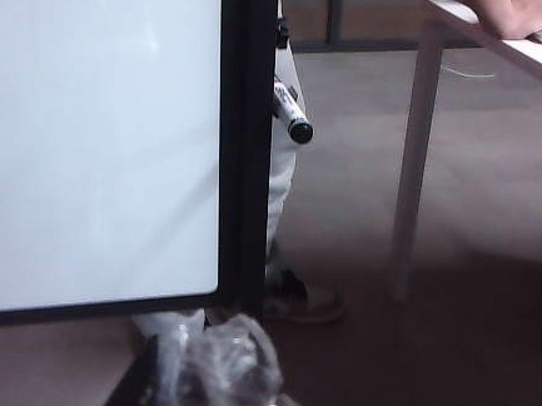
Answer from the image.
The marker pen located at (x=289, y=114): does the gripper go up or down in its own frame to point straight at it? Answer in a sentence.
Shift down.
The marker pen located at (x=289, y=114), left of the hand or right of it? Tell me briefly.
Right, as far as I can tell.
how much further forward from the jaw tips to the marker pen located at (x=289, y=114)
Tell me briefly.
Approximately 266 mm.
